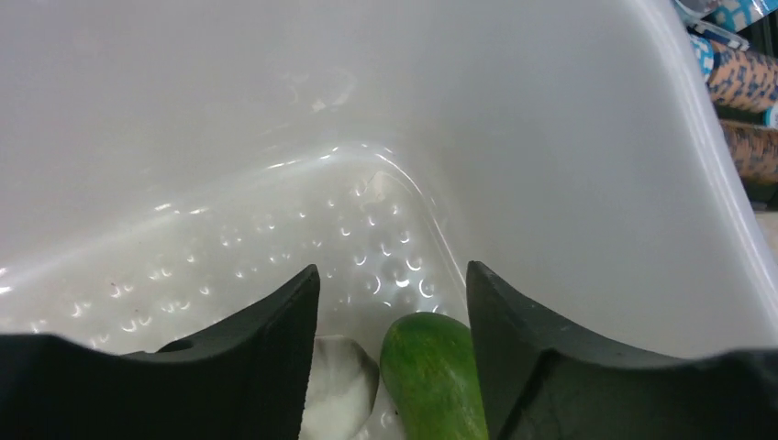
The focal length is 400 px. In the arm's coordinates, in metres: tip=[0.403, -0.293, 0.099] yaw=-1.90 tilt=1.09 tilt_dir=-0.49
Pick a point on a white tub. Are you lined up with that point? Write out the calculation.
White tub: at (384, 141)
Spot straight below the gripper: (353, 279)
Offset right in the picture ≈ 0.011 m
Offset up in the picture ≈ 0.076 m
Picture right, in the arm's axes = (cos(yaw), sin(yaw)) = (cos(-1.90), sin(-1.90)) = (-0.323, -0.946)
Picture up, in the arm's axes = (-sin(yaw), cos(yaw)) = (0.946, -0.323)
Move = offset right * picture right + offset up * picture up = 0.011 * (-0.323, -0.946) + 0.076 * (0.946, -0.323) = (0.068, -0.035) m
Target = tip + move = (0.403, -0.293) + (0.068, -0.035) = (0.471, -0.328) m
Distance to move = sqrt(0.068^2 + (-0.035)^2) = 0.076 m
Lined up (within 0.02 m)? 0.076 >= 0.02, so no
